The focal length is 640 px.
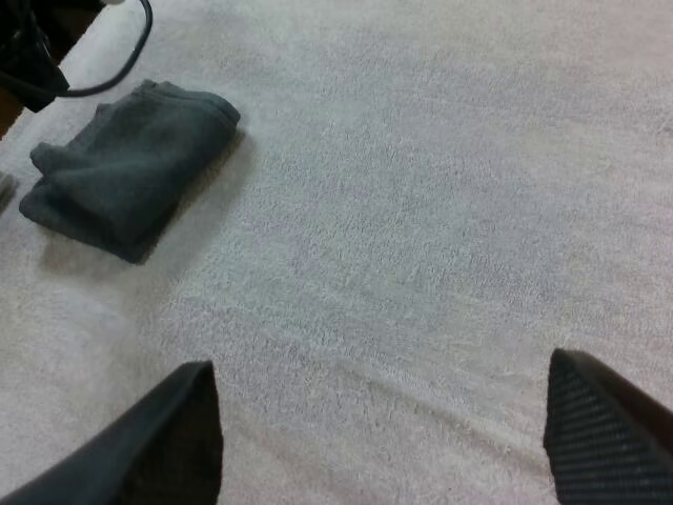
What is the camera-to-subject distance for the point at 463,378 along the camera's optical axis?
42.5cm

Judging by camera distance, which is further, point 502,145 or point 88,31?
point 88,31

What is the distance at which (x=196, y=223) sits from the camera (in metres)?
0.561

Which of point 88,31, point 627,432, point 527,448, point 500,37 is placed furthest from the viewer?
point 88,31

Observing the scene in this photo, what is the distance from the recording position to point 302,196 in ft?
1.761

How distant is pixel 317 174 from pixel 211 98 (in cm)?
13.8

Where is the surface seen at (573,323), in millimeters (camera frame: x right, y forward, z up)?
(149, 419, -40)

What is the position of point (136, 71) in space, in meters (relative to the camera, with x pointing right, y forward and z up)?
(-0.221, 0.687, 0.204)

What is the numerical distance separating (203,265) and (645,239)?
33.6cm

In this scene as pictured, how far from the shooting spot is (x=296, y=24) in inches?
25.08

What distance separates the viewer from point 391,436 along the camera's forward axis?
42.3 centimetres

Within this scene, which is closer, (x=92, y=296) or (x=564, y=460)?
(x=564, y=460)

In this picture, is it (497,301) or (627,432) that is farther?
(497,301)

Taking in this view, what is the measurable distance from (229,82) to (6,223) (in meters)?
0.263

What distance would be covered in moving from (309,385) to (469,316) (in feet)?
0.404

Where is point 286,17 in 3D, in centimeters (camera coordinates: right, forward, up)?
(-5.8, 64.7, 24.6)

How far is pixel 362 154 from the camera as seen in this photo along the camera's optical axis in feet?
1.763

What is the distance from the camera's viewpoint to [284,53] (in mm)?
624

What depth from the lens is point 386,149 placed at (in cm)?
53.1

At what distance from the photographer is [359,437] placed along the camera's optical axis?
0.429 m

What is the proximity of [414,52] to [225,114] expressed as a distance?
0.180 metres

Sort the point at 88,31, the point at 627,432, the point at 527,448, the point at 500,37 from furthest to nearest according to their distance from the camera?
1. the point at 88,31
2. the point at 500,37
3. the point at 527,448
4. the point at 627,432

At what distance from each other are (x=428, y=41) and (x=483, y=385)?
0.314m
